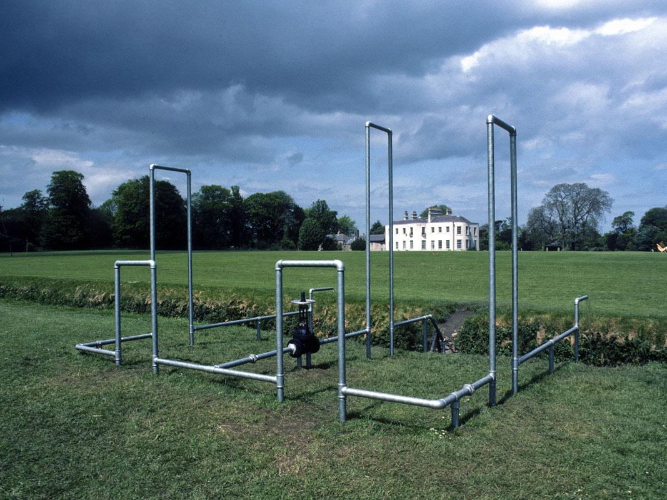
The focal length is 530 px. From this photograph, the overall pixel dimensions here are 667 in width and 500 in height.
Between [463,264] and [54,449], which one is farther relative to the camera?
[463,264]

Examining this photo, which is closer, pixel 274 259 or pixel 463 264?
pixel 463 264

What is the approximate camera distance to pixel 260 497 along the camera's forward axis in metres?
3.49

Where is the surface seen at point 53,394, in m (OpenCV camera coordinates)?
(-3.06, 1.58, 5.81)

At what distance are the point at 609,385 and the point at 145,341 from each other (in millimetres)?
7361

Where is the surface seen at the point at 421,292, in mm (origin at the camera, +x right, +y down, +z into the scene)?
(2516, 1206, 14979)

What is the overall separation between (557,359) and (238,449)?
19.1ft

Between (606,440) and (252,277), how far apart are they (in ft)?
61.6

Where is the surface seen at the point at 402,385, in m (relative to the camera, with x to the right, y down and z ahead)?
(0.80, 1.57, 6.09)

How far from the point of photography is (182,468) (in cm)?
396

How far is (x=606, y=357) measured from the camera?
8017 millimetres

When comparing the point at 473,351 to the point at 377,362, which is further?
the point at 473,351

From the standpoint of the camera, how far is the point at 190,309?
8952 millimetres

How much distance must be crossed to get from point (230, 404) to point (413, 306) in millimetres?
5857

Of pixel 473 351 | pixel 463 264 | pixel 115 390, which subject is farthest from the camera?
pixel 463 264

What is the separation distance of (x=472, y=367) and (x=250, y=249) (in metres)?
72.1

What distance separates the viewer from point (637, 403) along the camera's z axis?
526 centimetres

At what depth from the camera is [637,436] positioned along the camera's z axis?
14.4 feet

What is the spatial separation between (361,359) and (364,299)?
11.9ft

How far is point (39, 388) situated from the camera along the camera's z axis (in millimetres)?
6055

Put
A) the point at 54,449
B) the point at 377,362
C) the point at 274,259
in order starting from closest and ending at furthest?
the point at 54,449 < the point at 377,362 < the point at 274,259

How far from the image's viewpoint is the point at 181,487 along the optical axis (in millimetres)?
3658

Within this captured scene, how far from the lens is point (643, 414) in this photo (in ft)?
16.2
